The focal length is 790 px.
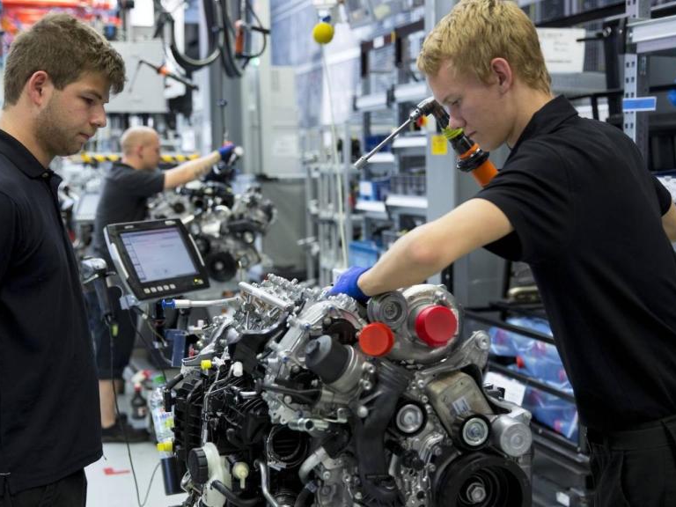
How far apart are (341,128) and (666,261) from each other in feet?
18.5

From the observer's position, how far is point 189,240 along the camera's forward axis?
3562 mm

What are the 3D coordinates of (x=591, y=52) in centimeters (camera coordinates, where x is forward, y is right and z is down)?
(403, 128, -101)

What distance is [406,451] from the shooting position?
1.76 meters

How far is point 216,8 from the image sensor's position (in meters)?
5.85

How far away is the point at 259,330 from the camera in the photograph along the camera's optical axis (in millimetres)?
1957

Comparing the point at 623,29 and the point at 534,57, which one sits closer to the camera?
the point at 534,57

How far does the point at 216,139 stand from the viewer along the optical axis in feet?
25.3

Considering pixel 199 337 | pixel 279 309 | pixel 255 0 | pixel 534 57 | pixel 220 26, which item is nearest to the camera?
pixel 534 57

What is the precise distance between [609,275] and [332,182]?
5.22 m

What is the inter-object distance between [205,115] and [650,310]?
6728 mm

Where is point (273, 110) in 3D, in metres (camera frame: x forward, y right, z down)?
(7.83, -0.64, -1.41)

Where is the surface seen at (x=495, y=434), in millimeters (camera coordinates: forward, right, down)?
(1753, 345, 398)

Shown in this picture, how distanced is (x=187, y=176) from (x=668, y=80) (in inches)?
117

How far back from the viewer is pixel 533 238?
4.83ft

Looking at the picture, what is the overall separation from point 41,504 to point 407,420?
85 centimetres

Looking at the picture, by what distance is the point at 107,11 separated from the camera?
37.4 feet

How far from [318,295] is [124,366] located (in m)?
3.48

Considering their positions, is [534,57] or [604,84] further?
[604,84]

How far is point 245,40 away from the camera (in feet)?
20.0

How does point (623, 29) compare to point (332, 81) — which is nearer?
point (623, 29)

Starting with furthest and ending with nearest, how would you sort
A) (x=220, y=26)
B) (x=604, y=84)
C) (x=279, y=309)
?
1. (x=220, y=26)
2. (x=604, y=84)
3. (x=279, y=309)

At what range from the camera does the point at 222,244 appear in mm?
5281
